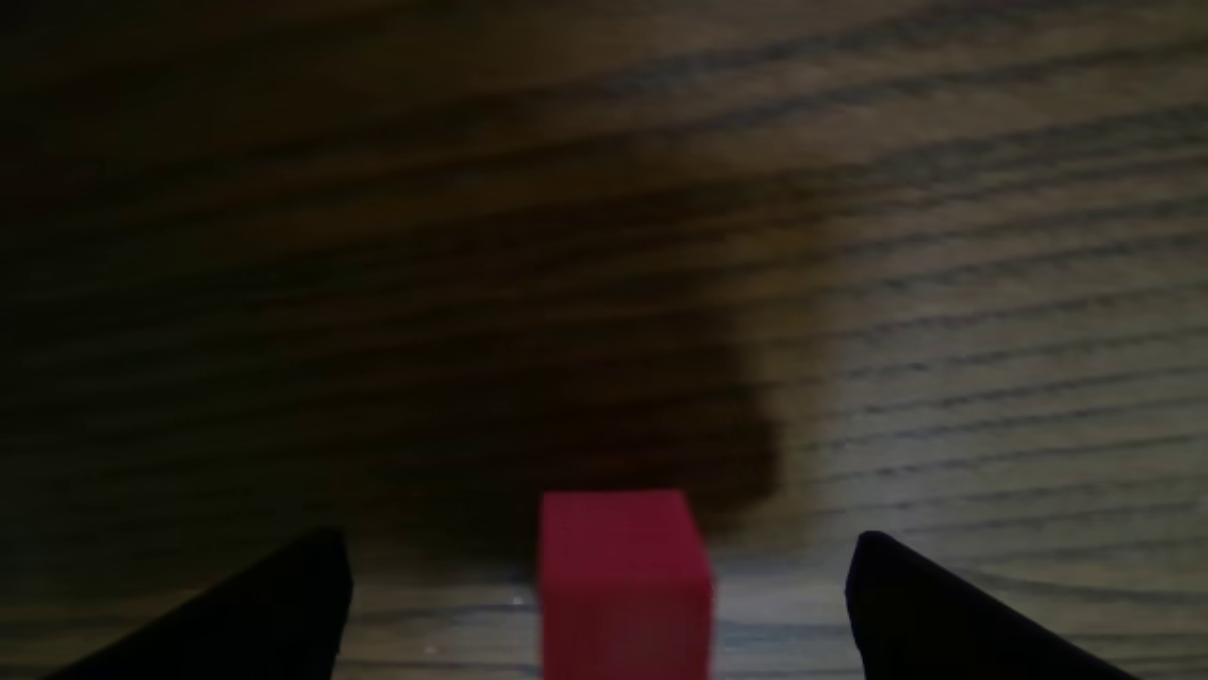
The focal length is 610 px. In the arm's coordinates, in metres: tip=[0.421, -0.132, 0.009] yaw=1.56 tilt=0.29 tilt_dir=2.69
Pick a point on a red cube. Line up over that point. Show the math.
Red cube: pixel (627, 586)
Where the gripper would land: (592, 568)
Offset right in the picture ≈ 0.004 m
Offset up in the picture ≈ 0.009 m, ignoring height (the point only appears below the landing spot because of the viewpoint)
Picture right, in the arm's axes = (cos(yaw), sin(yaw)) = (cos(1.56), sin(1.56)) = (0.011, 1.000)
Picture up, in the arm's axes = (-sin(yaw), cos(yaw)) = (-1.000, 0.011)
Move = offset right × picture right + offset up × picture up = 0.004 × (0.011, 1.000) + 0.009 × (-1.000, 0.011) = (-0.009, 0.004) m
Goal = tip + move = (0.421, -0.132) + (-0.009, 0.004) = (0.412, -0.128) m
Length of the move = √((-0.009)² + 0.004²) = 0.010 m
Already lined up (within 0.02 m)? 0.010 < 0.02, so yes
